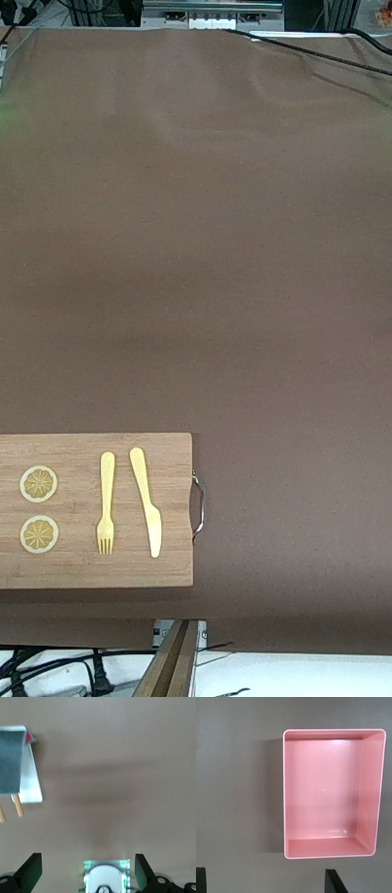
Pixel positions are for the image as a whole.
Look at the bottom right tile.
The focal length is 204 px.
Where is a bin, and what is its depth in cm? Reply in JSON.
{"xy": [334, 794], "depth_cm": 59.7}
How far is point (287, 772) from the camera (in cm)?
57.8
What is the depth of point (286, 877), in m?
0.65
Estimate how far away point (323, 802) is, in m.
0.60
